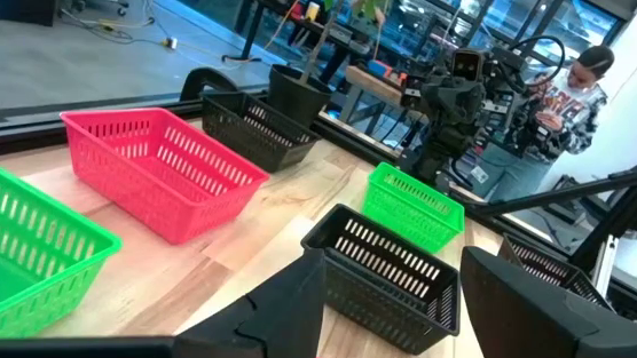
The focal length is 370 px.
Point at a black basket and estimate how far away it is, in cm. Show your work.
Location: (390, 300)
Edges: (306, 237), (458, 327)
Apparent size = √((458 − 306)² + (327 − 237)²) = 177 px
Physical size ≈ 16.5 cm
Distance = focal length × physical size / apparent size = 370 × 16.5 / 177 = 34.5 cm
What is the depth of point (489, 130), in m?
0.573
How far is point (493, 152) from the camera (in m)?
2.146
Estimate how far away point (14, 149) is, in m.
0.329
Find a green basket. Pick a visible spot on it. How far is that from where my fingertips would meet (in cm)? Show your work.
Where the fingertips would meet: pixel (392, 265), depth ≈ 11.0 cm
Green basket: pixel (407, 206), depth ≈ 52.0 cm
Forward = object depth − fingertip depth = 52.0 − 11.0 = 41.0 cm
Right of the fingertips ≈ 5.8 cm
Down from the fingertips ≈ -1.1 cm
Straight-line distance = √(forward² + right² + down²) = √(41.0² + 5.8² + (-1.1)²) = 41.4 cm
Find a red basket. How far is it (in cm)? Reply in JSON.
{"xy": [167, 149], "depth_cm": 41.8}
